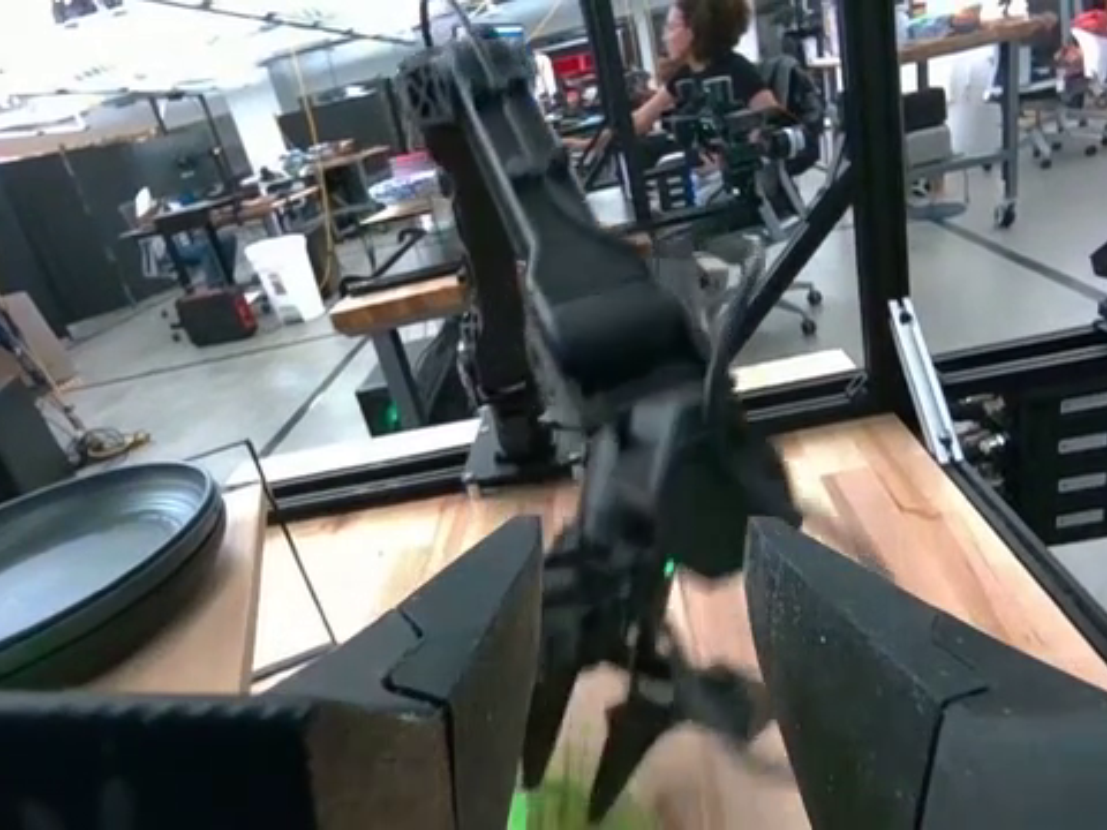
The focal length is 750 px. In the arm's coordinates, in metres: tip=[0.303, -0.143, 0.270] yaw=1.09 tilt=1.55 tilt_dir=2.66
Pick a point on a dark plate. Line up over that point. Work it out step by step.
Dark plate: pixel (5, 591)
Spot straight below the gripper: below the picture
Gap right in the picture ≈ -0.357 m
Gap up in the picture ≈ 0.248 m
Picture right, in the arm's axes = (cos(yaw), sin(yaw)) = (cos(1.09), sin(1.09)) = (0.462, 0.887)
Picture up, in the arm's axes = (-sin(yaw), cos(yaw)) = (-0.887, 0.462)
Move = gap right × picture right + gap up × picture up = -0.357 × (0.462, 0.887) + 0.248 × (-0.887, 0.462) = (-0.385, -0.202) m
Goal = tip + move = (0.303, -0.143) + (-0.385, -0.202) = (-0.082, -0.345) m
Length of the move = √((-0.385)² + (-0.202)²) = 0.435 m
Already lined up (within 0.02 m)? 0.435 ≥ 0.02, so no
